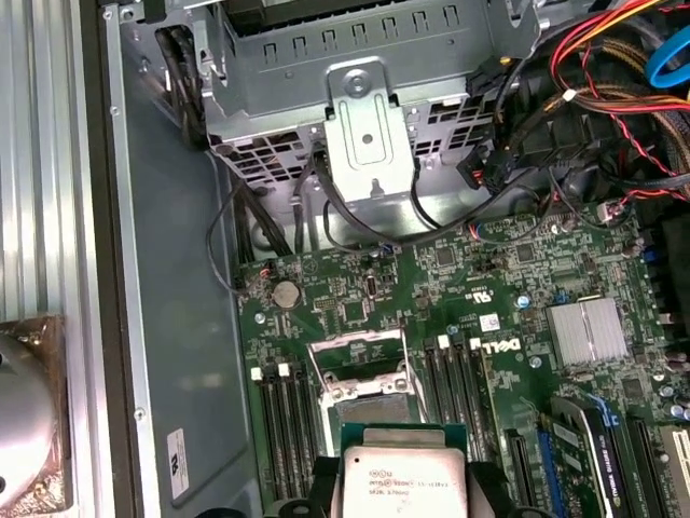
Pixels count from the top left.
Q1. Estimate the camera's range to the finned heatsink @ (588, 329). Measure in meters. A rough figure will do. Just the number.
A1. 0.29

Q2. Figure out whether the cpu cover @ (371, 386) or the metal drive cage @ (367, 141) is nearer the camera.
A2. metal drive cage

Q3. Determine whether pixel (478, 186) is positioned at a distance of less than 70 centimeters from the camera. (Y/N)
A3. Y

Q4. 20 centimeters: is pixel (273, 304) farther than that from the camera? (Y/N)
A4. Y

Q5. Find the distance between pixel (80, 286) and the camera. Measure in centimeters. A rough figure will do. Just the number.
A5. 37

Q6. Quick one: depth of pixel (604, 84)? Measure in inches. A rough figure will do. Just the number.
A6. 9

